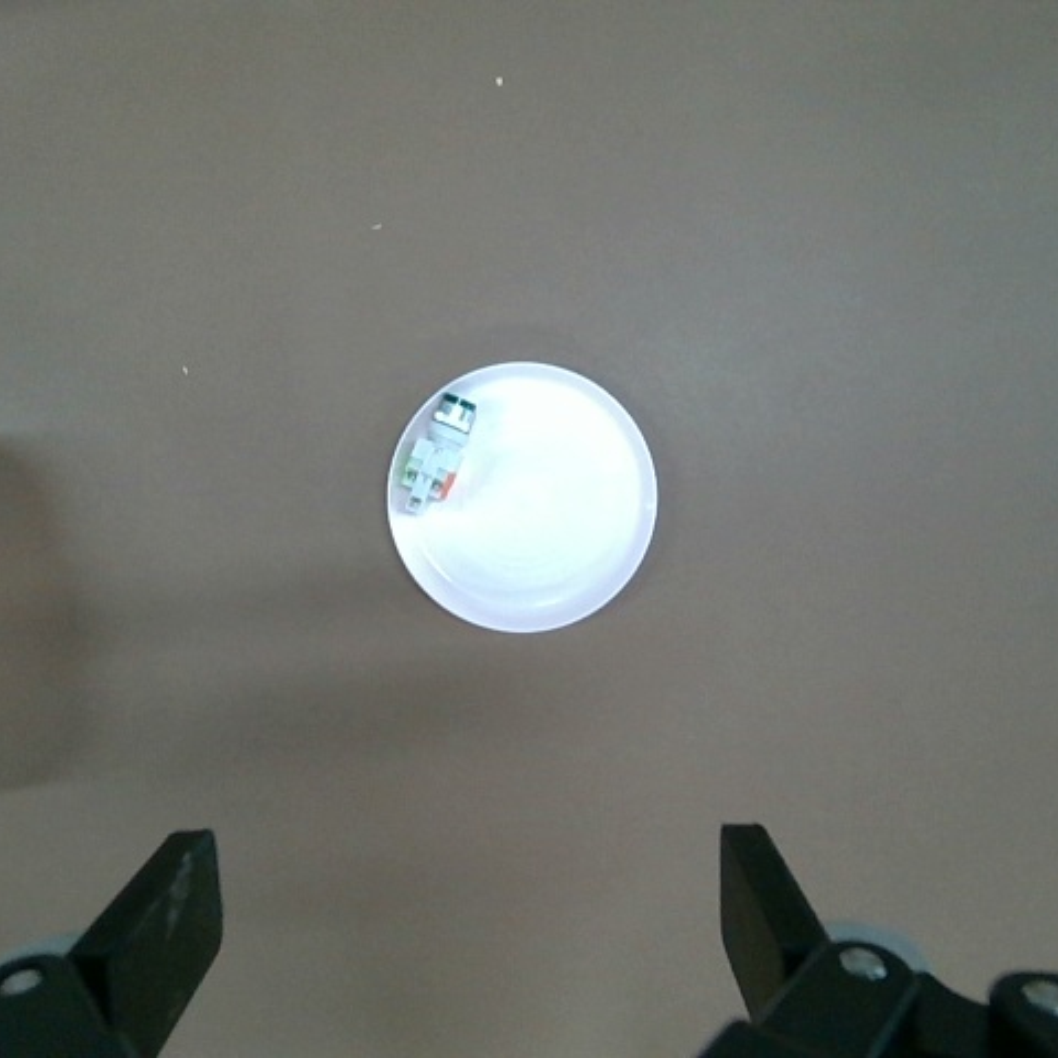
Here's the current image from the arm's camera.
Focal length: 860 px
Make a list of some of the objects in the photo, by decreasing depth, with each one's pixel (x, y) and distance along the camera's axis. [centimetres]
1. white round plate: [549, 514], 59.9 cm
2. small toy car: [435, 457], 56.4 cm

